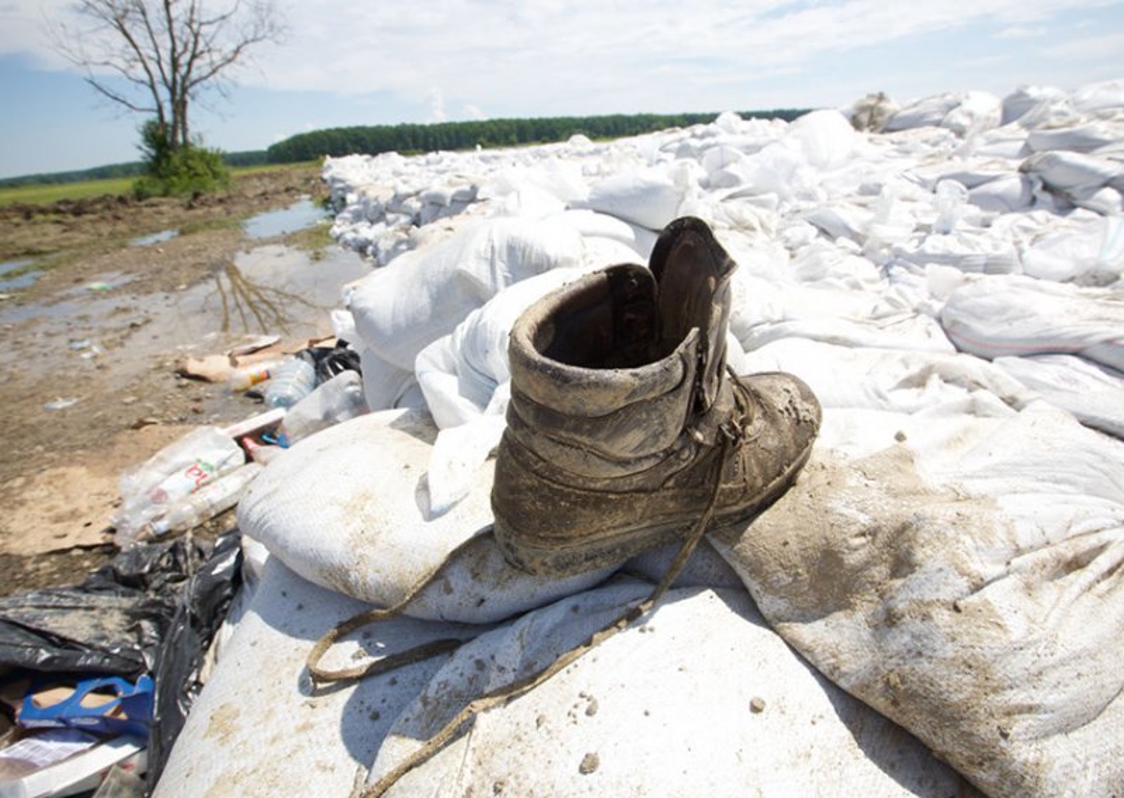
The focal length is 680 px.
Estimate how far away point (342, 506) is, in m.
0.674
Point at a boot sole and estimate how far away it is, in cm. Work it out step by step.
Location: (630, 538)
Edges: (512, 564), (807, 460)
Size in pixels = √((807 − 512)² + (564 − 460)²) = 313 px
Physical size ≈ 26.0 cm
Distance from the camera = focal length × physical size ÷ size in pixels = 680 × 26.0 ÷ 313 = 56.5 cm
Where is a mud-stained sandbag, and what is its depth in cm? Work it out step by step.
Location: (389, 526)
Edges: (266, 469), (555, 599)
Size in pixels = √((555 − 266)² + (599 − 469)²) = 317 px
Physical size ≈ 30.6 cm
Distance from the camera = focal length × physical size ÷ size in pixels = 680 × 30.6 ÷ 317 = 65.6 cm
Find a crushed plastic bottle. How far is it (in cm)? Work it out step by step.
Location: (172, 478)
Edges: (113, 523), (229, 437)
Size in pixels = √((229 − 113)² + (523 − 437)²) = 144 px
Physical size ≈ 25.2 cm
Distance from the camera = focal length × physical size ÷ size in pixels = 680 × 25.2 ÷ 144 = 119.0 cm
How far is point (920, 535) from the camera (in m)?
0.518
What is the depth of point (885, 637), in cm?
50.3
